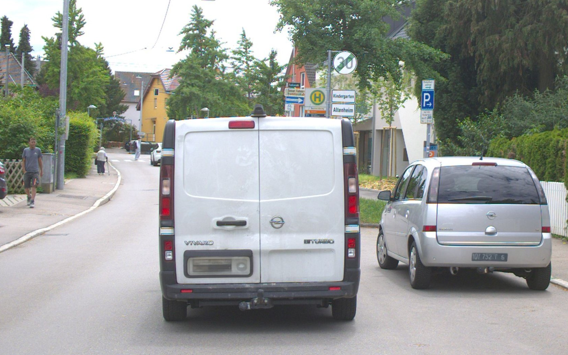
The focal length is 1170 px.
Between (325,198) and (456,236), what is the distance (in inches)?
153

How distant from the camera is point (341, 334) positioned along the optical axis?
10578 mm

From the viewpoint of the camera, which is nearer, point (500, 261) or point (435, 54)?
point (500, 261)

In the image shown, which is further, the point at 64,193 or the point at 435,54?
the point at 64,193

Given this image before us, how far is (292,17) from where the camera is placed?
95.5 ft

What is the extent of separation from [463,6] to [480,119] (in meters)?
3.87

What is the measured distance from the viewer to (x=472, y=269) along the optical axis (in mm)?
13644

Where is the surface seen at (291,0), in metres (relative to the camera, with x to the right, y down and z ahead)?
(0.17, -4.16, 27.78)

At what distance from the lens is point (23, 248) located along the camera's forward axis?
20.3 meters

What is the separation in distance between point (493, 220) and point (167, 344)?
508 centimetres

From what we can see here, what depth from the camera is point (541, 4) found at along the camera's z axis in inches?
1258

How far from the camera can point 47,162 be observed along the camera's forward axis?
3303 centimetres

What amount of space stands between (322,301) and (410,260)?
17.3 ft

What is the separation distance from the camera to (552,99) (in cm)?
2921

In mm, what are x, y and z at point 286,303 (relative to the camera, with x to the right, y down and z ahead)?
(20, 1067, 10002)

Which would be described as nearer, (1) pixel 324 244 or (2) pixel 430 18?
(1) pixel 324 244

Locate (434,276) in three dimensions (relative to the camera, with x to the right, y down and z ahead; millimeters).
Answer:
(1787, 1167, 13914)

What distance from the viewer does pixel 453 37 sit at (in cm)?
3477

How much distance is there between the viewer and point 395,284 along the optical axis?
1493 centimetres

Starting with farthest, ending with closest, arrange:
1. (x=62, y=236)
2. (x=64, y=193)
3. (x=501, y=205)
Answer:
(x=64, y=193), (x=62, y=236), (x=501, y=205)

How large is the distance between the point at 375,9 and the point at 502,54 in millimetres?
5124

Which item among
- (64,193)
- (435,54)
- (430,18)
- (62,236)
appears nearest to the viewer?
(62,236)

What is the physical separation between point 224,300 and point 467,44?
2543 cm
